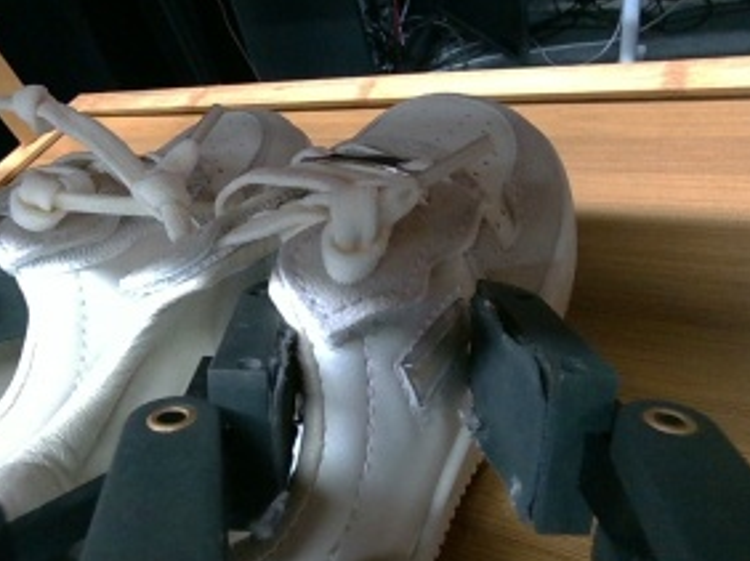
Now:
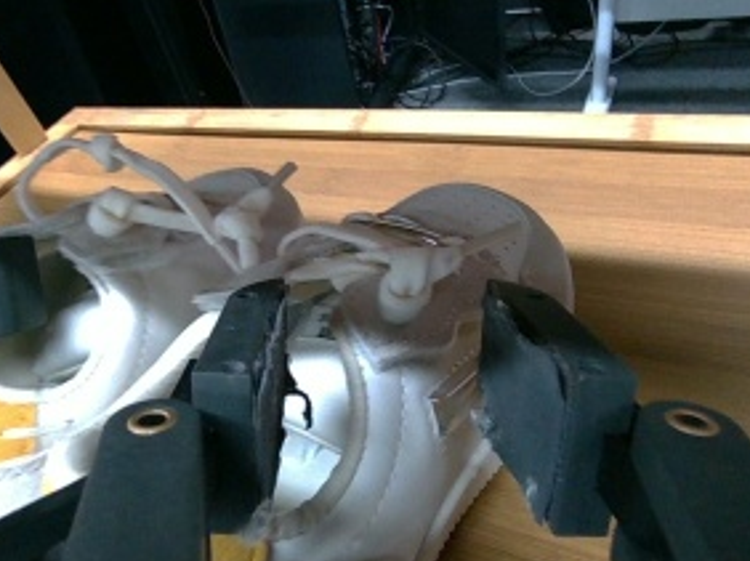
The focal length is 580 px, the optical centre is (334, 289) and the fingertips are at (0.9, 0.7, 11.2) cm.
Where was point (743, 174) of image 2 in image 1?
out of view
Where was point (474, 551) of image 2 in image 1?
[486, 542]
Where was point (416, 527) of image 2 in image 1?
[413, 519]
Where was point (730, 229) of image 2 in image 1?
out of view
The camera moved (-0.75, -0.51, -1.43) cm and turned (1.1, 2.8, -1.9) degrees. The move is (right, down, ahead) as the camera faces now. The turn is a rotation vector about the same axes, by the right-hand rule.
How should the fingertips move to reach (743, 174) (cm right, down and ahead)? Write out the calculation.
Same point in image 1: out of view, so can't triangulate
Estimated depth ≈ 20.6 cm
Right of the camera ≈ 14.7 cm
Down from the camera ≈ -4.1 cm
Offset = (right, down, depth) − fingertips = (14.7, -4.1, 20.6) − (0.9, 0.7, 11.2) = (13.8, -4.8, 9.4) cm
Would closing now pinch that exact spot? no
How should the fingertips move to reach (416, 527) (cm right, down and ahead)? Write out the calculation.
Same point in image 1: (413, 519)
Lens distortion: small
With the camera's turn undone = (413, 519) rotated by (-1.1, -2.8, 1.9) degrees = (377, 533)
Parallax in x = 377 − 416 = -39 px
Pixels from centre = 377 − 334 = 43 px
Depth = (focal length × move right − pixels from centre × move ahead) ÷ parallax = (580 × (-0.75) − 43 × (-1.43)) ÷ (-39) = (-435 − (-61.49)) ÷ (-39) = -373.51 ÷ (-39) = 9.6 cm
Right of the camera = (x − centre x) × depth ÷ focal length = (416 − 334) × 9.6 ÷ 580 = 1.4 cm
Down from the camera = (y − centre y) × depth ÷ focal length = (527 − 289) × 9.6 ÷ 580 = 3.9 cm
Offset = (right, down, depth) − fingertips = (1.4, 3.9, 9.6) − (0.9, 0.7, 11.2) = (0.5, 3.2, -1.6) cm
Would closing now pinch that exact spot? no
